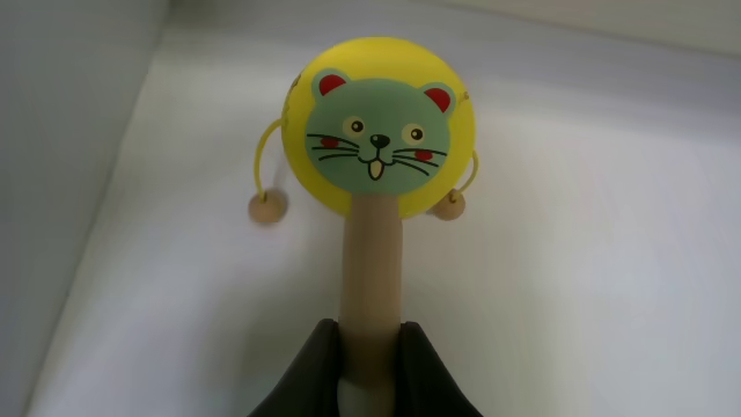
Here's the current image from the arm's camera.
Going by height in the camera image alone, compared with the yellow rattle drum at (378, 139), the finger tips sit lower.
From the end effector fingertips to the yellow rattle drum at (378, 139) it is 2 in.
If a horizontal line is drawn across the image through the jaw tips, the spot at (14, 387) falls below it.
